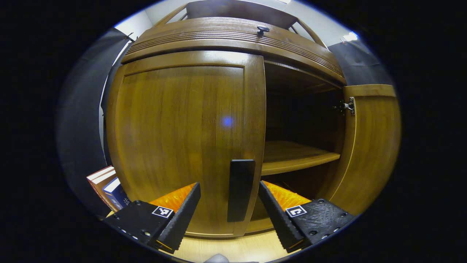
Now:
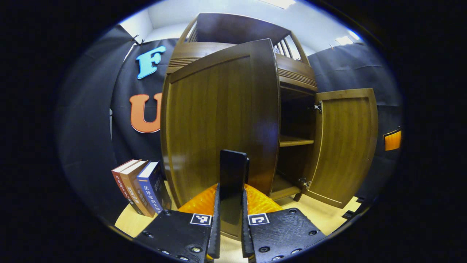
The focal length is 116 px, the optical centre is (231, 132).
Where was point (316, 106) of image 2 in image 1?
[346, 104]
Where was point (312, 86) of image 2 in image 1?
[339, 75]
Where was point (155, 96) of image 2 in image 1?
hidden
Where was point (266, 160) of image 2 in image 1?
moved
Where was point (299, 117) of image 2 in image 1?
[321, 119]
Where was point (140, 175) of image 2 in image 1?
[105, 188]
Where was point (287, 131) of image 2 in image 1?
[303, 137]
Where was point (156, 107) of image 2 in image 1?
hidden
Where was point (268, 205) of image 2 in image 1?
on the gripper
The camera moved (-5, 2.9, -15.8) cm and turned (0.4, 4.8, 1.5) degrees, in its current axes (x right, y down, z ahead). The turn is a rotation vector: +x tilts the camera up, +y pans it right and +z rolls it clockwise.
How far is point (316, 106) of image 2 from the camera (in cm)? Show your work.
In image 1: (346, 104)
Lens distortion: too large to triangulate
Depth by eye ~ 37.5 cm
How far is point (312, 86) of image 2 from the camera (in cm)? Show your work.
In image 1: (339, 75)
Lens distortion: too large to triangulate
Depth by eye ~ 36.2 cm
